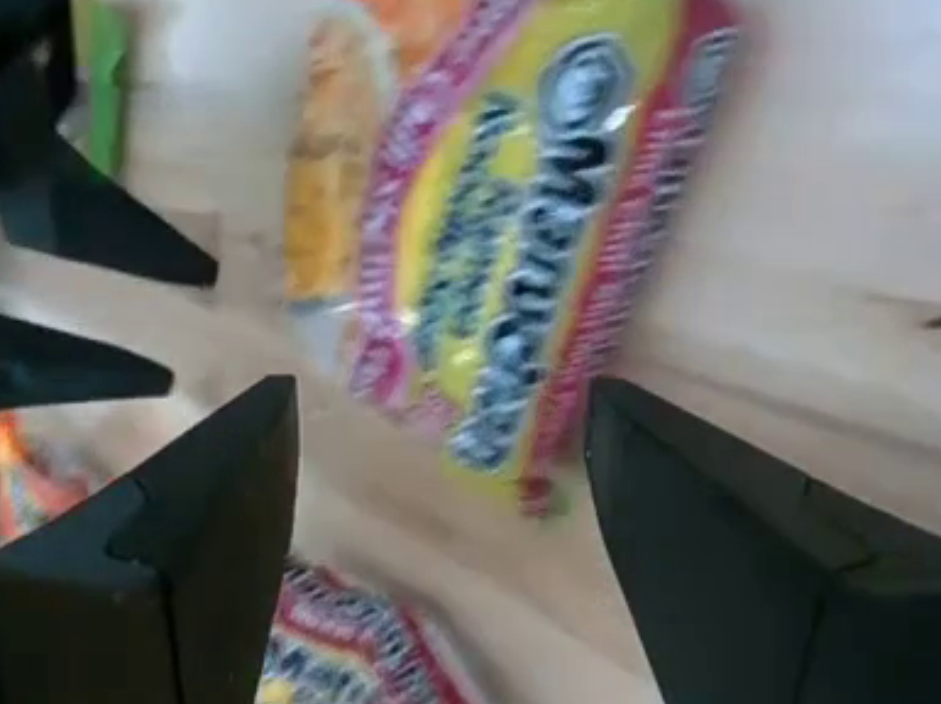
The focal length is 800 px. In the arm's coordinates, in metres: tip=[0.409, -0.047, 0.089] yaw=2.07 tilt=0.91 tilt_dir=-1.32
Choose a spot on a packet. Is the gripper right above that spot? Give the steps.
Packet: at (521, 47)
Where the gripper would land: (757, 324)
Error right in the image ≈ -0.035 m
Error up in the image ≈ 0.055 m
Image right, in the arm's axes = (cos(yaw), sin(yaw)) = (cos(2.07), sin(2.07)) = (-0.479, 0.878)
Image up, in the arm's axes = (-sin(yaw), cos(yaw)) = (-0.878, -0.479)
Move = error right * image right + error up * image up = -0.035 * (-0.479, 0.878) + 0.055 * (-0.878, -0.479) = (-0.032, -0.057) m
New position = tip + move = (0.409, -0.047) + (-0.032, -0.057) = (0.377, -0.104) m
Length of the move = sqrt((-0.032)^2 + (-0.057)^2) = 0.065 m
Lined up (within 0.02 m)? 0.065 >= 0.02, so no
